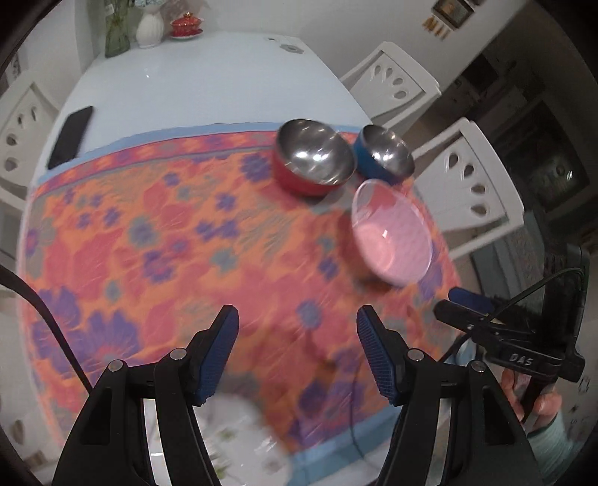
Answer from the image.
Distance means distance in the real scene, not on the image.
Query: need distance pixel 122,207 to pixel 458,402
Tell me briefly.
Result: I get 14.1 in.
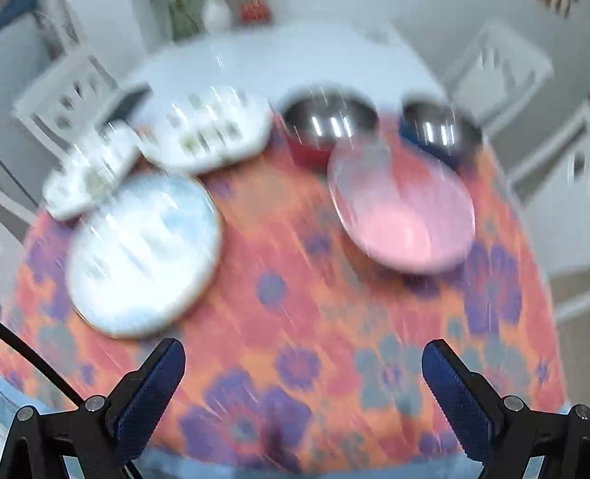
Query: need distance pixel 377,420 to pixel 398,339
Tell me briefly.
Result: I get 3.1 in.
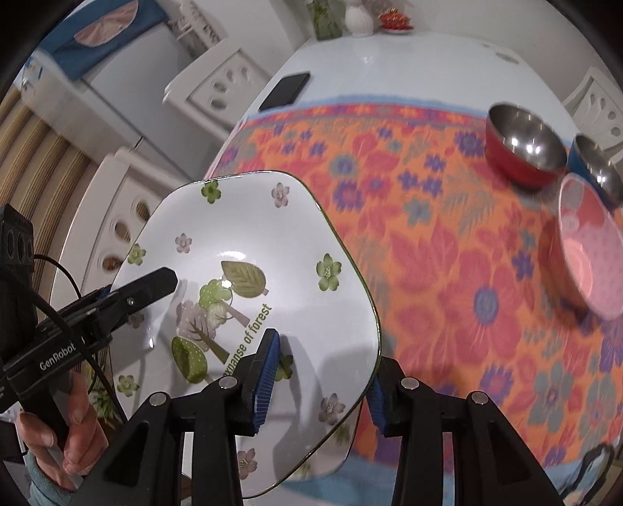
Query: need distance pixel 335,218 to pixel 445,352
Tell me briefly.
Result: I get 7.1 in.
